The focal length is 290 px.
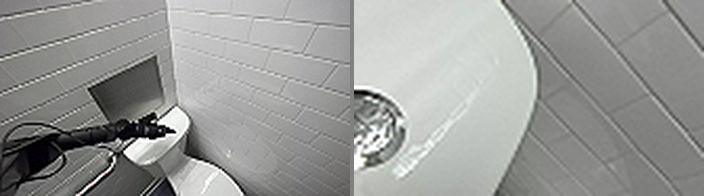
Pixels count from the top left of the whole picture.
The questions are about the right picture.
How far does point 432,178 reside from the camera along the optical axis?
223 mm

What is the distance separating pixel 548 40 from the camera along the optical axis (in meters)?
0.414

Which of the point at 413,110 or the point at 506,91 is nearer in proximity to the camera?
the point at 413,110

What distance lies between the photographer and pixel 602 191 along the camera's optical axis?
0.544m

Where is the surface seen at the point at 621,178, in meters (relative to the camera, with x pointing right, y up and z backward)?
(0.167, -0.144, -0.501)

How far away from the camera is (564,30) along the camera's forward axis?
1.294 feet

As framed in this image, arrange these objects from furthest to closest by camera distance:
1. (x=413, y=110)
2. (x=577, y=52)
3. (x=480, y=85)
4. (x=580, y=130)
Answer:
(x=580, y=130)
(x=577, y=52)
(x=480, y=85)
(x=413, y=110)

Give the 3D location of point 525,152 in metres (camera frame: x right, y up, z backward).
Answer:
(-0.006, -0.112, -0.583)

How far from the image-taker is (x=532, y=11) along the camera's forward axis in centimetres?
40.2

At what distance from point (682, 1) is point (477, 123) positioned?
25.1cm

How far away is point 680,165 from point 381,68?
1.377ft

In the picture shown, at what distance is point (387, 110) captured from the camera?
22.6 centimetres

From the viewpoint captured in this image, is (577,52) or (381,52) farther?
(577,52)

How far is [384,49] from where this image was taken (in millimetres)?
245

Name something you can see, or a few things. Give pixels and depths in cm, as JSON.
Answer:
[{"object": "flush button", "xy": [358, 127], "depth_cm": 21.0}]

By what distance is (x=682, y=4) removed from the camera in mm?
313

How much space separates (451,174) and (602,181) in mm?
372

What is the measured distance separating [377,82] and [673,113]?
355 millimetres
